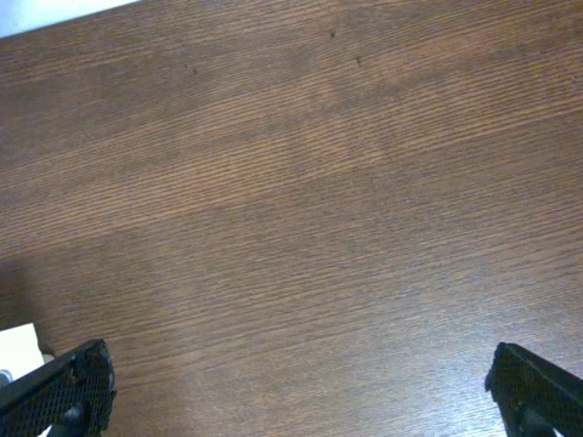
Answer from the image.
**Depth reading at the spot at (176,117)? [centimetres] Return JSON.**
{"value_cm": 26.8}

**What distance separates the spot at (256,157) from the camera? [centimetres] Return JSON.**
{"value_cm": 26.5}

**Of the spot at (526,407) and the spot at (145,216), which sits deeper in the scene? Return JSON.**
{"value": "spot at (145,216)"}

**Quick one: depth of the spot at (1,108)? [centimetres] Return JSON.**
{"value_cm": 27.4}

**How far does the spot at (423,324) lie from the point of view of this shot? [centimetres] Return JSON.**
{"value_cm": 25.9}

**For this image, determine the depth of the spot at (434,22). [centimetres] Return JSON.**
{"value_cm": 26.2}

